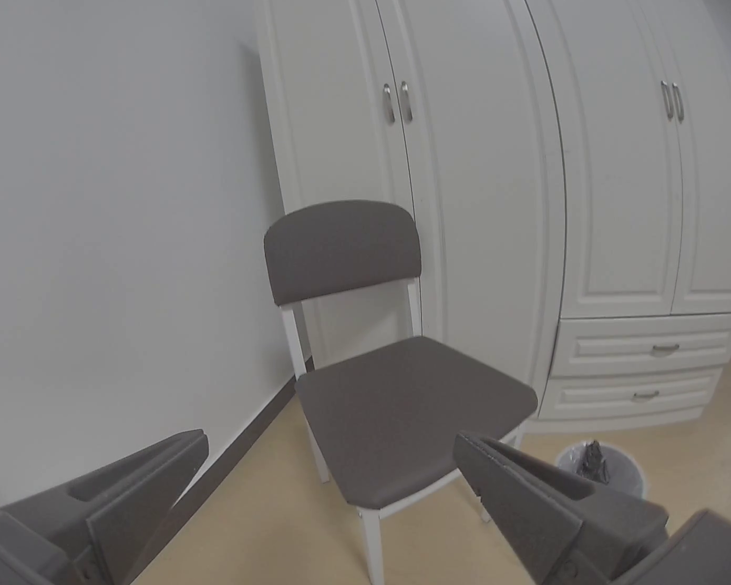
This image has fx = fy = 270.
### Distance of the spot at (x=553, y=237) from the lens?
About 0.638 meters.

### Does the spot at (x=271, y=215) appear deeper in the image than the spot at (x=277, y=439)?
Yes.

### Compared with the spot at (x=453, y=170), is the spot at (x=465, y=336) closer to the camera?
No.

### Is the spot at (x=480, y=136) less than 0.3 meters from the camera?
No.

